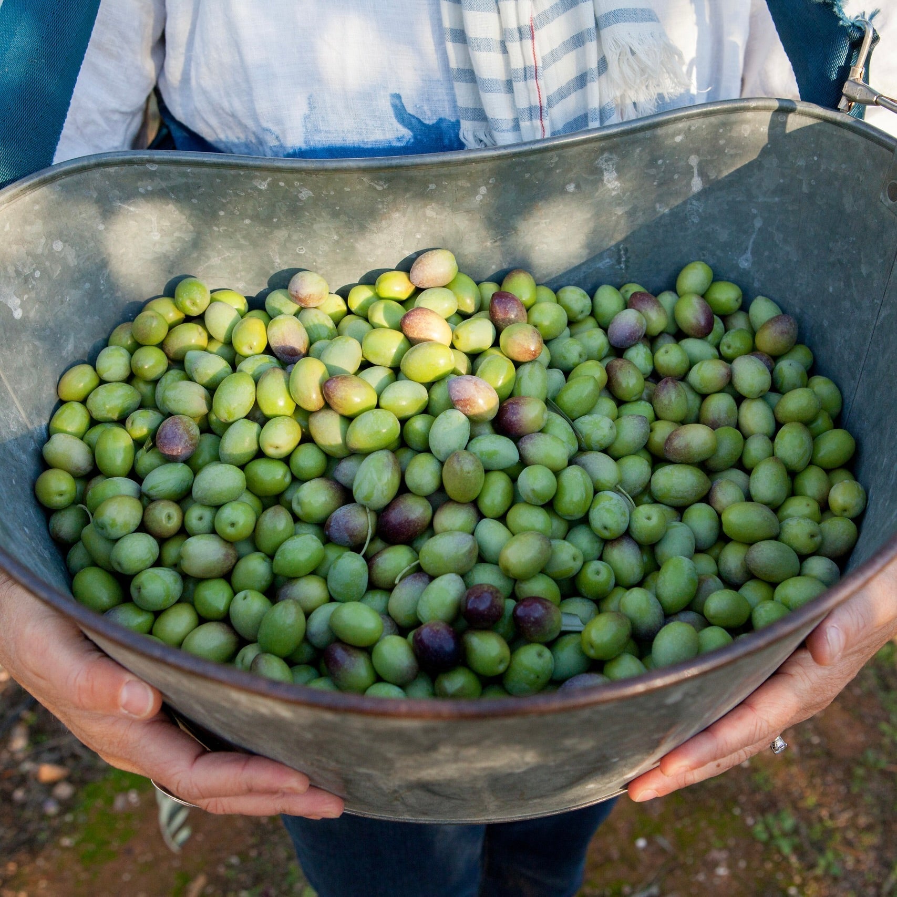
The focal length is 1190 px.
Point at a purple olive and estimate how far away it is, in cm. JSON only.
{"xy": [404, 518], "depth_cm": 47.9}
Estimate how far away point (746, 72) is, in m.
0.56
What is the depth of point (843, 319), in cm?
50.6
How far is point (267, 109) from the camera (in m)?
0.53
